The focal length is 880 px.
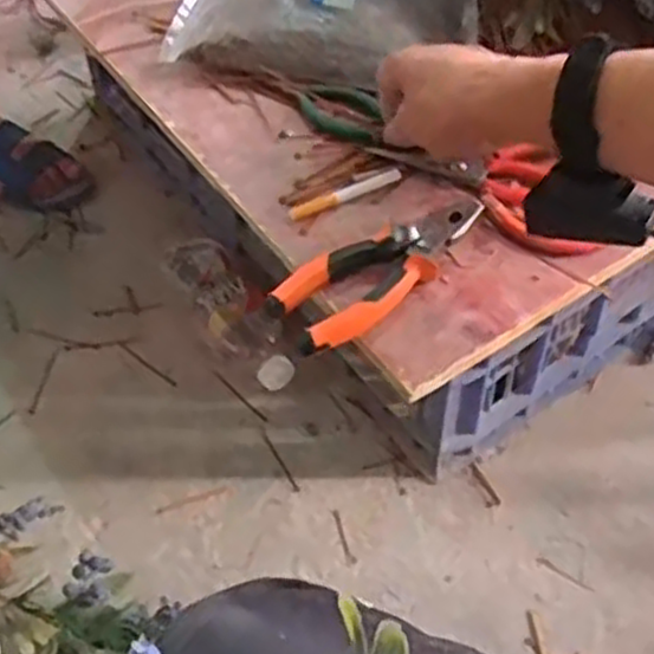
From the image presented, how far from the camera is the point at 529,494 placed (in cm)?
96.4

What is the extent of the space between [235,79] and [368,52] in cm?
10.4

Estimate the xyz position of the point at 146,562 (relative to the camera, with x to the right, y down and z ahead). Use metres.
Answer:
(-0.190, 0.248, 0.929)

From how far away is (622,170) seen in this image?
46.6 cm

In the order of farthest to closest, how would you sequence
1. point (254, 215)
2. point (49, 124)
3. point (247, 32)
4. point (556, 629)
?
point (49, 124), point (556, 629), point (247, 32), point (254, 215)

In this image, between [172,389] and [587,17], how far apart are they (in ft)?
2.006

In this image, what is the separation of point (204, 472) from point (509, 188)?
0.524 metres

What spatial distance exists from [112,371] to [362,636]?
78.5cm

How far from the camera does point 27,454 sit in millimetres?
994

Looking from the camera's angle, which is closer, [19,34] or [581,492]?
[581,492]

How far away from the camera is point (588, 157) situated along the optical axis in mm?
484

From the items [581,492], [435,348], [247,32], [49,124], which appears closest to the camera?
[435,348]

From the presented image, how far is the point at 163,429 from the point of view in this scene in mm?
1018

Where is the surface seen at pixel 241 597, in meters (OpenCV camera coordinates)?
(-0.043, 0.137, 0.446)

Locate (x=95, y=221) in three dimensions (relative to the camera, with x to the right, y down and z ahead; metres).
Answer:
(-0.309, -0.140, 1.195)

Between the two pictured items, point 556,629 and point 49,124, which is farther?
point 49,124

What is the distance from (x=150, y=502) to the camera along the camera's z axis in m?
0.971

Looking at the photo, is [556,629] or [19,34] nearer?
[556,629]

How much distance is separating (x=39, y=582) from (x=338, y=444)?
346mm

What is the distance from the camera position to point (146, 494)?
3.198 ft

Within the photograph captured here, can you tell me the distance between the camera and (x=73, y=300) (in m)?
1.121

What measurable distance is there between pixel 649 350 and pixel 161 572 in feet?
2.106

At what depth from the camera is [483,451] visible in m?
0.984
